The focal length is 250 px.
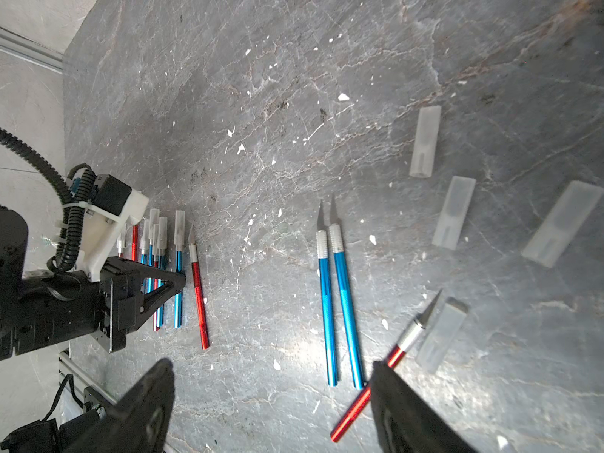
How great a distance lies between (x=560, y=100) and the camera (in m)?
0.147

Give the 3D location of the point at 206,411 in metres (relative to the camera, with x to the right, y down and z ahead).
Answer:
(-0.115, 0.206, 0.292)

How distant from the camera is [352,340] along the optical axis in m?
0.196

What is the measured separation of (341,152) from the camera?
0.205 metres

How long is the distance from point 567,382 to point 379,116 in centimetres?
17.5

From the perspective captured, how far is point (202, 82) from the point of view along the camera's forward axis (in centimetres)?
29.0

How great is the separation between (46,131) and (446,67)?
859 millimetres

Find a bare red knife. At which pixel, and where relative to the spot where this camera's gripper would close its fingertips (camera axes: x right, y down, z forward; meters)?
[355,410], offset (0.049, 0.078, 0.102)

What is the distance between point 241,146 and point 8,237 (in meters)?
0.192

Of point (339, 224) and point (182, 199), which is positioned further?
point (182, 199)

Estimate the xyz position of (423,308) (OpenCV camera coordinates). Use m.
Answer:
(0.079, 0.051, 0.179)

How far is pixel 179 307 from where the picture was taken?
0.312 m

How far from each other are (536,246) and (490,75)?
0.308 feet

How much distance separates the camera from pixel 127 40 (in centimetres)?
38.6

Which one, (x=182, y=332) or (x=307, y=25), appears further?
(x=182, y=332)

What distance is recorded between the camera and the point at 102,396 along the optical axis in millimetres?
446

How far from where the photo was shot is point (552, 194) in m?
0.149

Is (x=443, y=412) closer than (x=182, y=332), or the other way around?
(x=443, y=412)
